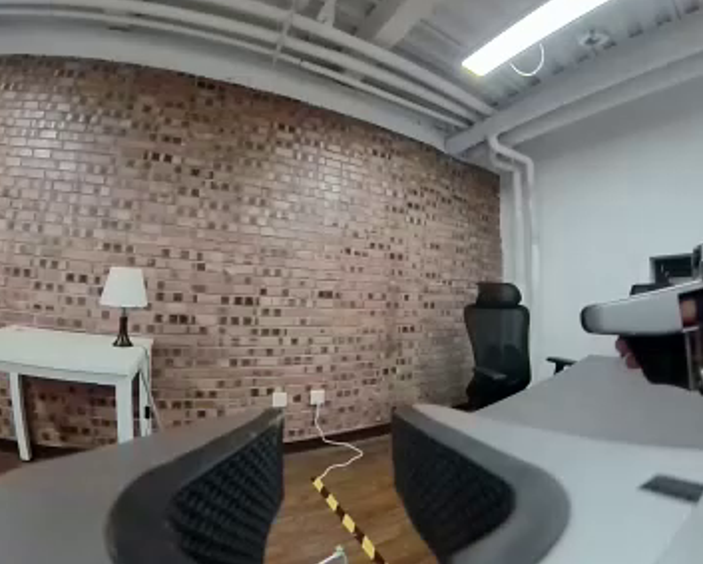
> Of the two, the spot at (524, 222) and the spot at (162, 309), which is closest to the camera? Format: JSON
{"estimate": "spot at (162, 309)"}
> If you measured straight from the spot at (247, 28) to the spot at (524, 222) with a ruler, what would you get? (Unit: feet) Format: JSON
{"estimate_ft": 8.3}
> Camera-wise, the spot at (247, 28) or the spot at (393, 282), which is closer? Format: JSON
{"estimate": "spot at (247, 28)"}
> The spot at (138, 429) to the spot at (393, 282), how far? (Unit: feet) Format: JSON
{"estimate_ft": 6.0}
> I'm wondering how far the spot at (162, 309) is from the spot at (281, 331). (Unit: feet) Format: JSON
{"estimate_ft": 2.2}
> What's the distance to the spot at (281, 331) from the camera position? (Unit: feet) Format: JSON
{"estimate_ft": 5.7}
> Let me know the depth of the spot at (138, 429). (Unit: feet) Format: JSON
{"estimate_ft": 4.3}
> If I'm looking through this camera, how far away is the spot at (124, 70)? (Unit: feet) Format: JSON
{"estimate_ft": 4.0}
